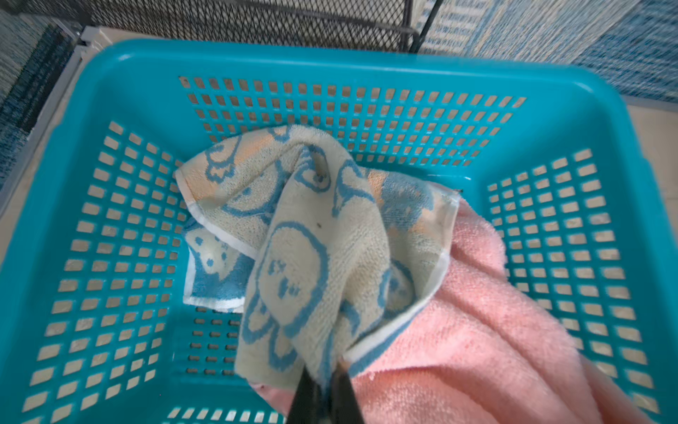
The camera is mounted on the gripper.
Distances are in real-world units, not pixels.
Estimate the distance that separates the spot at (60, 182) and the spot at (172, 115).
84 mm.
For the spot at (528, 268) and the spot at (99, 75), which is farther from the camera?
The spot at (528, 268).
What's the distance between the spot at (528, 268) and the spot at (89, 266)?
310 mm.
If I drew a straight line from the spot at (279, 286) to the spot at (227, 336), how long would it be?
145 mm.
Could you check which is nearer to the camera, the spot at (227, 336) or the spot at (60, 182)?
The spot at (60, 182).
Range to the spot at (89, 266)?
144 mm.
distance from camera to the spot at (279, 286)?
101 mm.
Depth to the spot at (172, 115), please.
188 mm.
